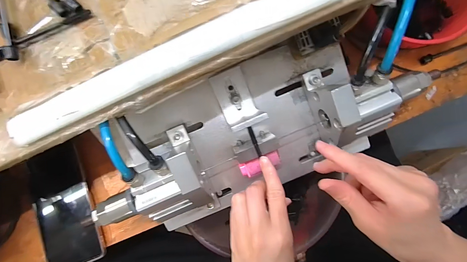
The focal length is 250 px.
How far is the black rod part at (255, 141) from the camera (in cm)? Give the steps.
Opposite edges: (248, 126), (260, 157)
Real size ≈ 3.6 cm
Size in the image = √((260 − 248)² + (157 − 126)²) = 33 px
Depth = focal length × real size ÷ size in the image = 250 × 3.6 ÷ 33 = 27.3 cm
